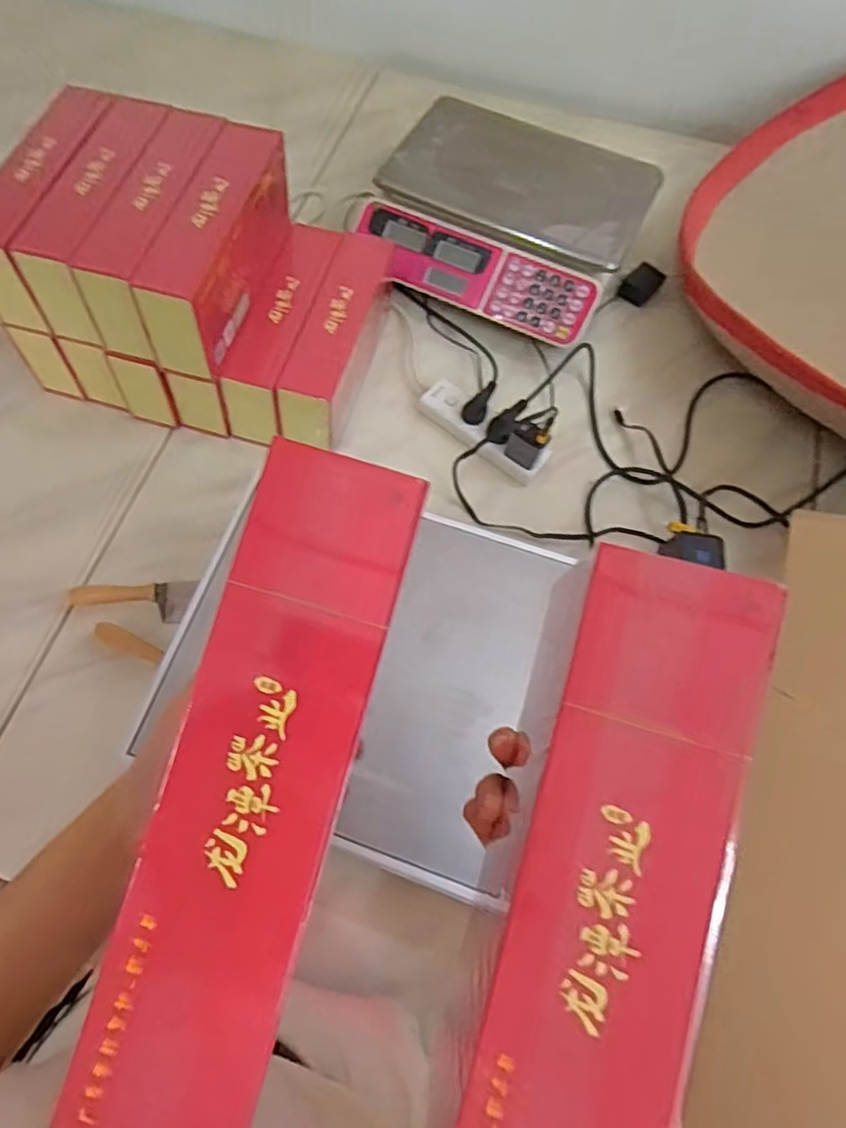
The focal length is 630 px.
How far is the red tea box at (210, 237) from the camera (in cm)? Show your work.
Endpoints: (277, 131), (156, 364)
Actual size ~ 28.9 cm
Size in pixels = sqrt((277 - 156)**2 + (364 - 131)**2) = 263 px
Distance from the camera = focal length * actual size / size in pixels = 630 * 28.9 / 263 = 69.2 cm
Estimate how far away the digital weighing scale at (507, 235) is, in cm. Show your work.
Endpoints: (377, 169), (620, 270)
Actual size ~ 36.8 cm
Size in pixels = sqrt((620 - 377)**2 + (270 - 169)**2) = 263 px
Distance from the camera = focal length * actual size / size in pixels = 630 * 36.8 / 263 = 88.2 cm
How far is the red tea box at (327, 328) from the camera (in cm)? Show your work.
Endpoints: (376, 238), (295, 442)
Actual size ~ 27.5 cm
Size in pixels = sqrt((376 - 295)**2 + (442 - 238)**2) = 219 px
Distance from the camera = focal length * actual size / size in pixels = 630 * 27.5 / 219 = 79.1 cm
